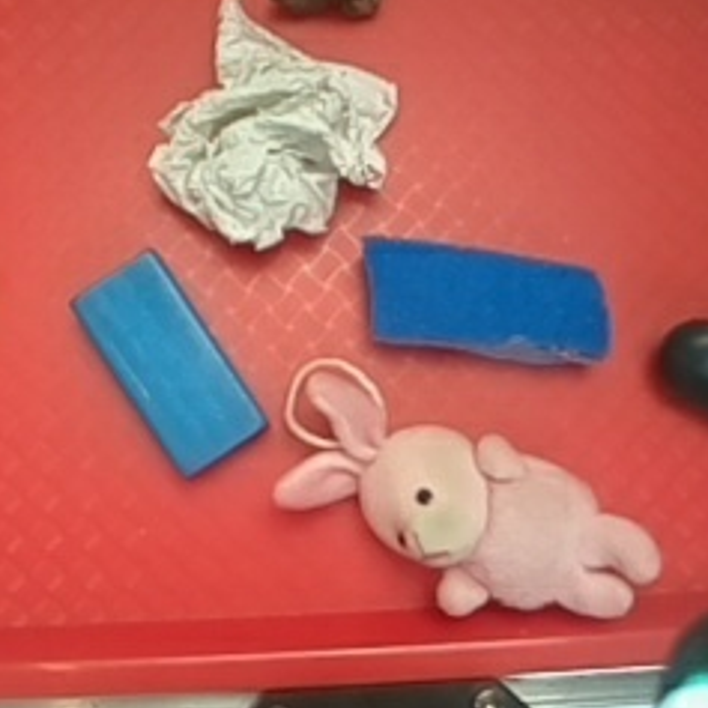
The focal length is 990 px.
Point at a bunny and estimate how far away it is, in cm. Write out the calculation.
Pixel: (515, 533)
Edge pixels: (287, 423), (628, 609)
Span in pixels = √((628 − 287)² + (609 − 423)²) = 388 px
Real span ≈ 11.0 cm
Distance from the camera = focal length × real span / span in pixels = 990 × 11.0 / 388 = 28.1 cm
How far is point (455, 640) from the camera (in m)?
0.276
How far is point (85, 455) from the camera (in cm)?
29.3
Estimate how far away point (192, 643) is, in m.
0.279
